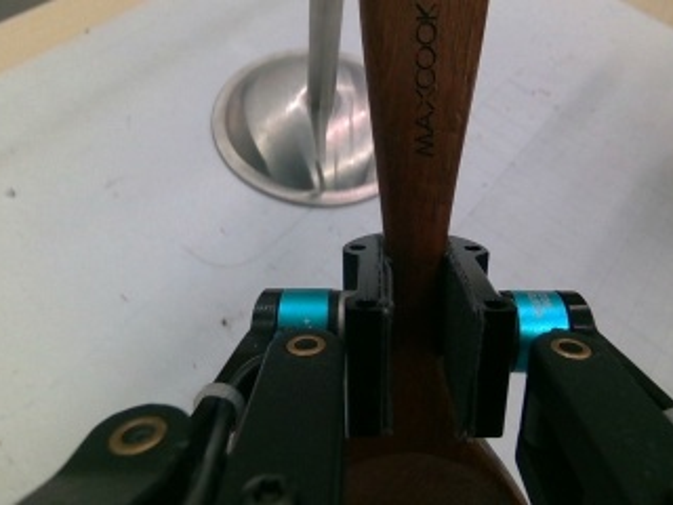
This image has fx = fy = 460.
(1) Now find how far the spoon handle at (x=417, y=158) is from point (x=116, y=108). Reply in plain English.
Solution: They're about 30.5cm apart.
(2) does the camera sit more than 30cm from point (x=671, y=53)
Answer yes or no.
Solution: Yes.
